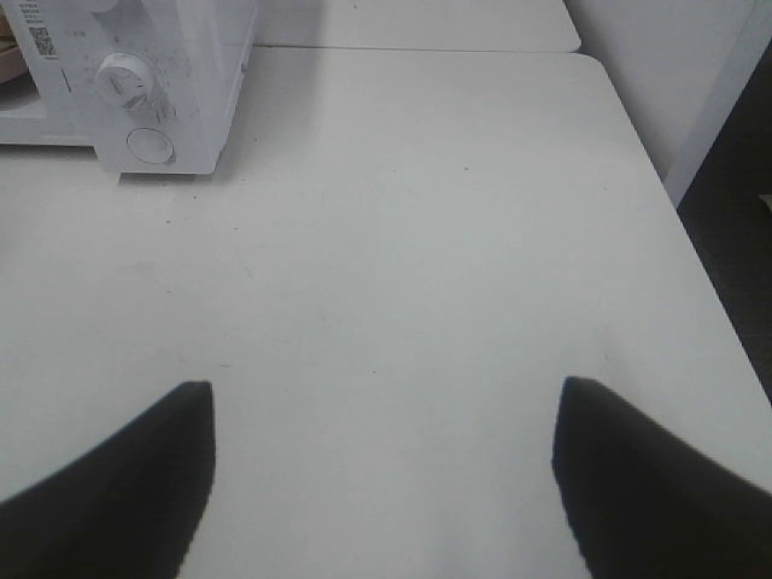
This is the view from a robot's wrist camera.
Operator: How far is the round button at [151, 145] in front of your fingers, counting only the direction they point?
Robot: 0.395 meters
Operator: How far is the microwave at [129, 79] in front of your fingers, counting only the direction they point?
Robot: 0.349 meters
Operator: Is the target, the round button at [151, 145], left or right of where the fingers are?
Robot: left
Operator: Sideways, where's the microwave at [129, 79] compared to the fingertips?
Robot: 0.173 meters to the left
